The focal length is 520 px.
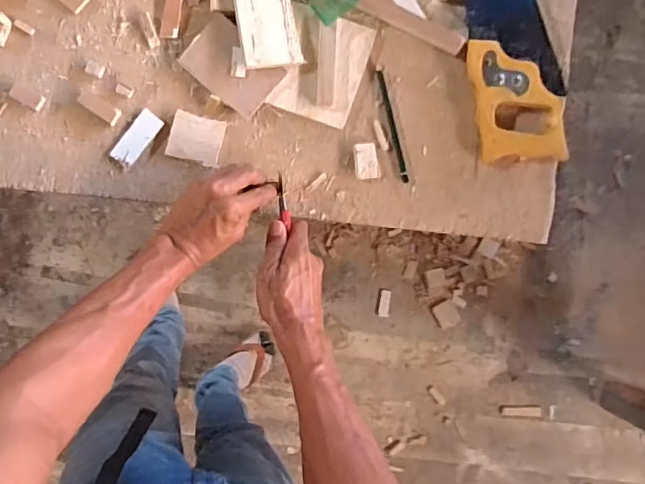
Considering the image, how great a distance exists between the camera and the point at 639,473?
1.597 m

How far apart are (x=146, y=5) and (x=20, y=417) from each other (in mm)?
457

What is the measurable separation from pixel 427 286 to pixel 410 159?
88.9 centimetres

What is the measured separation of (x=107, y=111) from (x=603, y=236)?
4.694 ft

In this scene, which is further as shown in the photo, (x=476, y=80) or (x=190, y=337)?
(x=190, y=337)

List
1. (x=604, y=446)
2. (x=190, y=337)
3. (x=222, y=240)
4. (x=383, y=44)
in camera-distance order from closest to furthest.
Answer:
(x=222, y=240) → (x=383, y=44) → (x=190, y=337) → (x=604, y=446)

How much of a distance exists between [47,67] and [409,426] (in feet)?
4.166

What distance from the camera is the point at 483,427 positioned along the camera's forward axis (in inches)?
60.25

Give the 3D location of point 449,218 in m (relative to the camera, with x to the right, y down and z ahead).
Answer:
(0.140, -0.030, 0.646)

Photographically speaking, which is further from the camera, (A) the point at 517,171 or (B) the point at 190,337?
(B) the point at 190,337

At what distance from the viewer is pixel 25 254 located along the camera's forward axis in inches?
48.17

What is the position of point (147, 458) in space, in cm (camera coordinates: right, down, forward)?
(-20.9, 25.6, 60.2)

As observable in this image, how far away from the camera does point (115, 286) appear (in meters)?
0.446

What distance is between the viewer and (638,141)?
1.547 meters

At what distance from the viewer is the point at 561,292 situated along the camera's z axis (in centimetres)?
155.6

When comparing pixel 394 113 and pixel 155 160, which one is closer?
pixel 155 160

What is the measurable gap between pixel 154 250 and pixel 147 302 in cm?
6.0

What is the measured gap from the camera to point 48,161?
21.30 inches

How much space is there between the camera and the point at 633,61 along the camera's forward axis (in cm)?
155.9

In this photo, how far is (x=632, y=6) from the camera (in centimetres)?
154.3

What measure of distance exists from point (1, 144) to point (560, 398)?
4.945 ft

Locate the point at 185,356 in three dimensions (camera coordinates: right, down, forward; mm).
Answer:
(-366, 301, 1346)

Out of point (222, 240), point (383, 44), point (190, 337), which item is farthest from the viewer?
point (190, 337)
